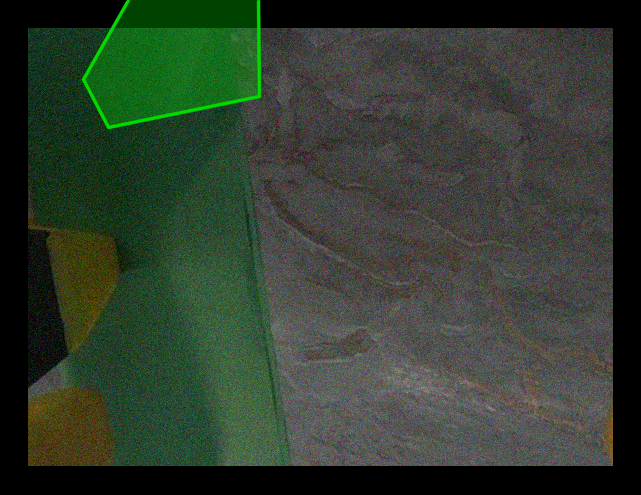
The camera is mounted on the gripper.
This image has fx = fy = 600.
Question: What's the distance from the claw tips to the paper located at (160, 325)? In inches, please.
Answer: 5.1 inches

